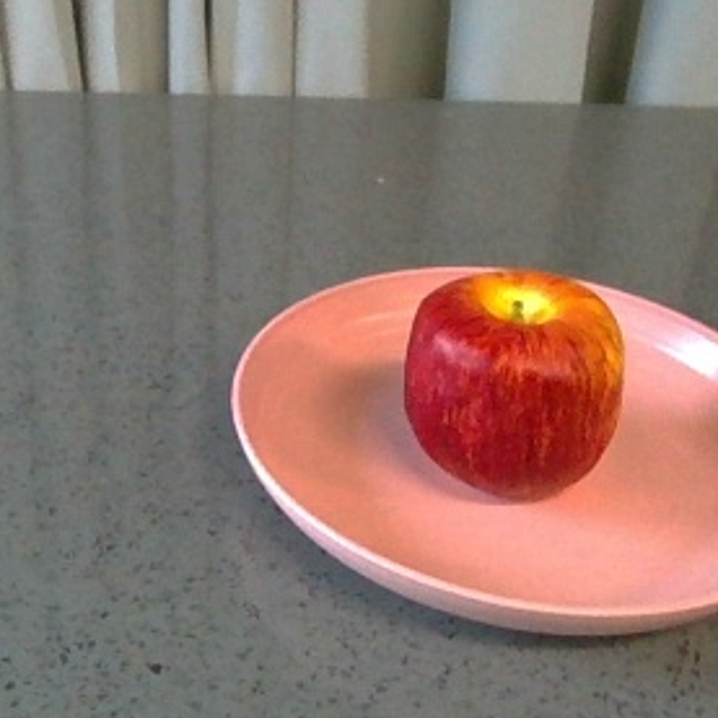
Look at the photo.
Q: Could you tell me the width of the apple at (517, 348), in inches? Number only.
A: 2.5
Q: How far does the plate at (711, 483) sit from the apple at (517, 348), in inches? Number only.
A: 3.9
